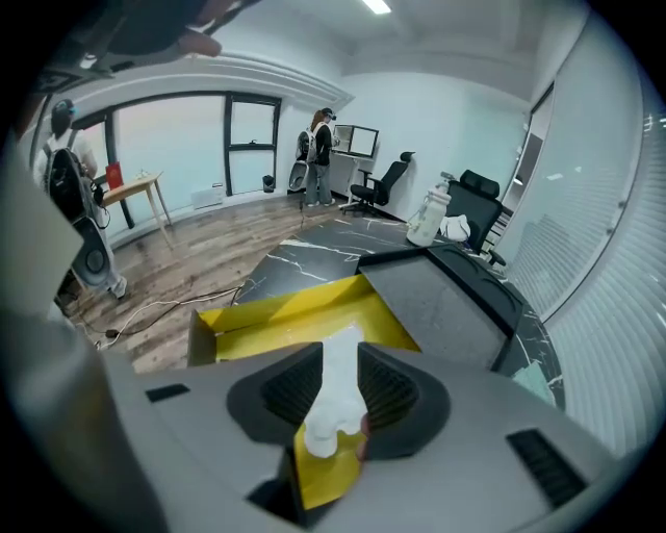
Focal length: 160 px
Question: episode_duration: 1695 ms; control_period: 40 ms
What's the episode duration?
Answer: 1695 ms

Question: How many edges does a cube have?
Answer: 12 edges

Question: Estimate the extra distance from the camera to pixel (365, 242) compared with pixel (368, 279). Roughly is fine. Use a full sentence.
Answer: The depth gap between pixel (368, 279) and the farther pixel (365, 242) is 21 cm.

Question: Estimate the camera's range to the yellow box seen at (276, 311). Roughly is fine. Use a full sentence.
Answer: The camera sees the yellow box seen at (276, 311) at a depth of 19 cm.

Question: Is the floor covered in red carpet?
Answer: No, it's brown wood-look flooring.

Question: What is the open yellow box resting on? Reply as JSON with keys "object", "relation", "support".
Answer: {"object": "open yellow box", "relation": "on", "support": "black marble-patterned table"}

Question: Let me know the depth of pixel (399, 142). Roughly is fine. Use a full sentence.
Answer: Looking through the camera, pixel (399, 142) is about 198 cm away.

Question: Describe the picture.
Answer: A gripper holds a white object in front of an open box on a dark table, in a white-walled room with office chairs and two people wearing backpacks.

